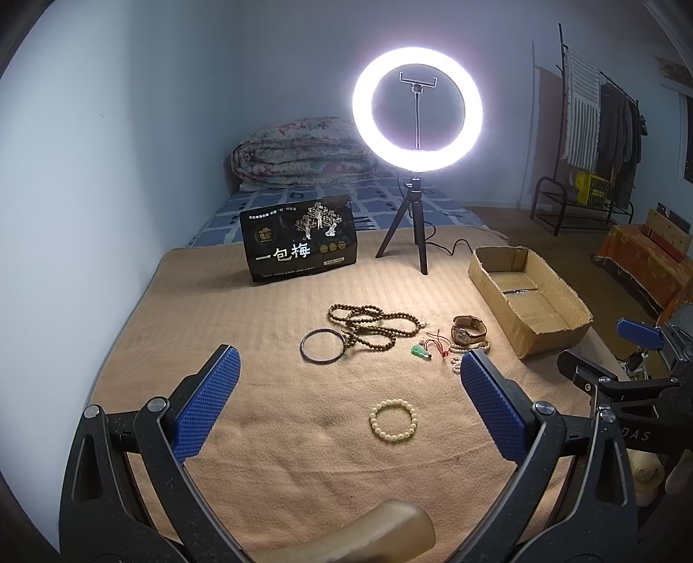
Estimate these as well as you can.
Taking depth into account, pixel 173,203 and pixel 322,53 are 51.2 in apart.
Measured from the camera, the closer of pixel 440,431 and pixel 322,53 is pixel 440,431.
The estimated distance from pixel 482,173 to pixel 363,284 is 72.7 in.
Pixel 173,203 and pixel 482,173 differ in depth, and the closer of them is pixel 173,203.
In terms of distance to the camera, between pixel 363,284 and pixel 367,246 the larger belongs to pixel 367,246.
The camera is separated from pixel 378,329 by 16.7 in.
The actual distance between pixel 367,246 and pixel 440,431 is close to 19.1 in.
